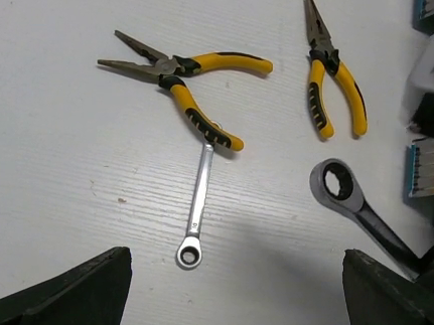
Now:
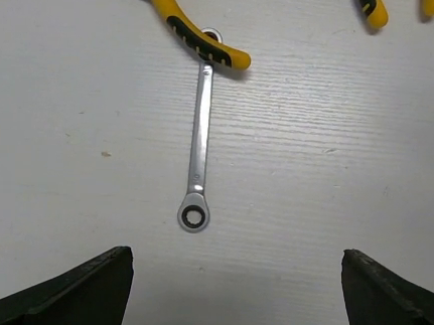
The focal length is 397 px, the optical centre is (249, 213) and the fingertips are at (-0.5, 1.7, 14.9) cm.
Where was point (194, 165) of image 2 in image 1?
[193, 216]
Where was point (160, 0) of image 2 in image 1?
[182, 97]
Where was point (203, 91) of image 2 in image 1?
[205, 163]
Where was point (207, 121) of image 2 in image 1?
[205, 185]
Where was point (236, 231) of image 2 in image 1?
[221, 272]
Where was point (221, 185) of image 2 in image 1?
[212, 234]
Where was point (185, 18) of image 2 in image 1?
[200, 111]
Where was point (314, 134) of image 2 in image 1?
[282, 203]
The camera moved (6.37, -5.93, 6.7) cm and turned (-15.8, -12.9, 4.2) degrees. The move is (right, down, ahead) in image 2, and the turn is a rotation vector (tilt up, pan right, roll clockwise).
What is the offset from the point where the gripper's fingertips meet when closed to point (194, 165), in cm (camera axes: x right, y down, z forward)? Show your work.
Same point in image 1: (193, 216)
Lens distortion: small
With the camera's turn undone = (193, 216) rotated by (15.8, 12.9, -4.2) degrees = (279, 105)
Shift in x = 279 - 194 = 85 px
Pixels from centre = 279 - 249 = 30 px
Depth = (focal length · move right - pixels from centre · move ahead) / shift = (397 · 6.37 - 30 · 6.7) / 85 = (2528.89 - 201) / 85 = 2327.89 / 85 = 27.4 cm
Right of the camera = (x - centre x) · depth / focal length = (194 - 249) · 27.4 / 397 = -3.8 cm
Down from the camera = (y - centre y) · depth / focal length = (165 - 213) · 27.4 / 397 = -3.3 cm
From the fingertips = (right, down, depth) - fingertips = (-3.8, -3.3, 27.4) - (-0.5, 1.7, 14.9) = (-3.3, -5.0, 12.5) cm
Is that point where the fingertips would close? no
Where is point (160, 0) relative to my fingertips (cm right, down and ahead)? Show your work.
Same point in image 1: (182, 97)
Lens distortion: small
With the camera's turn undone = (182, 97) rotated by (15.8, 12.9, -4.2) degrees = (256, -30)
Shift in x = 256 - 160 = 96 px
Pixels from centre = 256 - 249 = 7 px
Depth = (focal length · move right - pixels from centre · move ahead) / shift = (397 · 6.37 - 7 · 6.7) / 96 = (2528.89 - 46.9) / 96 = 2481.99 / 96 = 25.9 cm
Right of the camera ≈ -5.8 cm
Down from the camera ≈ -14.1 cm
From the fingertips = (right, down, depth) - fingertips = (-5.8, -14.1, 25.9) - (-0.5, 1.7, 14.9) = (-5.3, -15.8, 11.0) cm
Is that point where the fingertips would close? no
